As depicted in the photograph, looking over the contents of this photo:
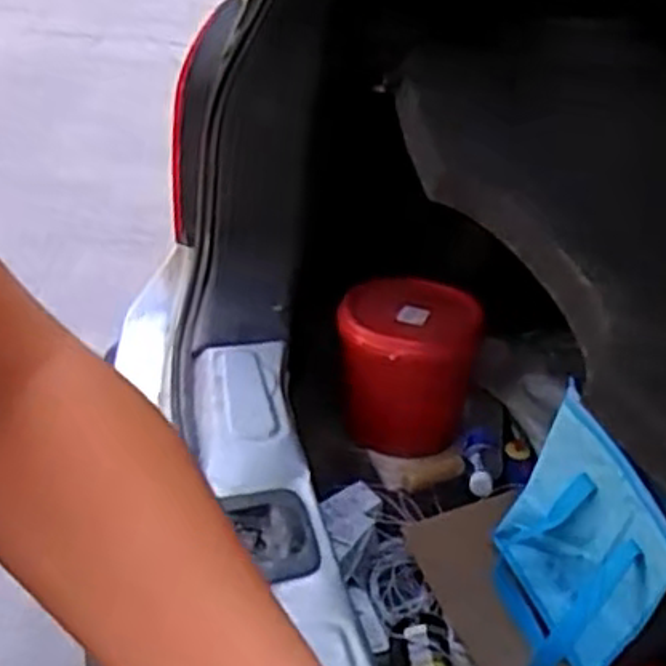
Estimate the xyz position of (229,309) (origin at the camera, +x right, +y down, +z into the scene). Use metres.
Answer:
(-0.137, -0.031, 1.283)

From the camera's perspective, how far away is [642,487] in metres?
0.980

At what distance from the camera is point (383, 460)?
4.470 feet

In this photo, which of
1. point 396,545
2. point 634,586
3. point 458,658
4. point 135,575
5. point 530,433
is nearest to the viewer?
point 135,575

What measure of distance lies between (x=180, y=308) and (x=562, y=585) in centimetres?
61.8

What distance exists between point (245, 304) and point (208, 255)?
0.101 meters

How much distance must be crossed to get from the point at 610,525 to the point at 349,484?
39.6cm

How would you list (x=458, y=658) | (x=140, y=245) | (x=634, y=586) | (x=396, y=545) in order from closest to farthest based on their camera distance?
1. (x=634, y=586)
2. (x=458, y=658)
3. (x=396, y=545)
4. (x=140, y=245)

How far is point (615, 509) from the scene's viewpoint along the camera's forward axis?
101.3cm

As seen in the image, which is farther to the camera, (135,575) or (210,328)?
(210,328)

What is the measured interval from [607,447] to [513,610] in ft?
0.845

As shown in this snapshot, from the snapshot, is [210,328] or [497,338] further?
[497,338]

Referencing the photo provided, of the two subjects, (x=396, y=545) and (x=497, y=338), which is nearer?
(x=396, y=545)

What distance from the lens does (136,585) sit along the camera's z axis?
15.57 inches

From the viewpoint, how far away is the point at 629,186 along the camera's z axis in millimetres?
1226

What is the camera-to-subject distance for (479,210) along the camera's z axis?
38.55 inches

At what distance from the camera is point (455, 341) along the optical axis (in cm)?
131.1

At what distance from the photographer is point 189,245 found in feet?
4.497

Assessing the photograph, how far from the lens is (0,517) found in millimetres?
426

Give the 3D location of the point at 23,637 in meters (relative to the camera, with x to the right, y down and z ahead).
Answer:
(-0.477, 0.471, 1.489)

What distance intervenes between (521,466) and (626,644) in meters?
0.358

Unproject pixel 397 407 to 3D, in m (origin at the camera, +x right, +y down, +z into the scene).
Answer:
(0.093, 0.106, 1.350)

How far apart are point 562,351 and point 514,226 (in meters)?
0.525
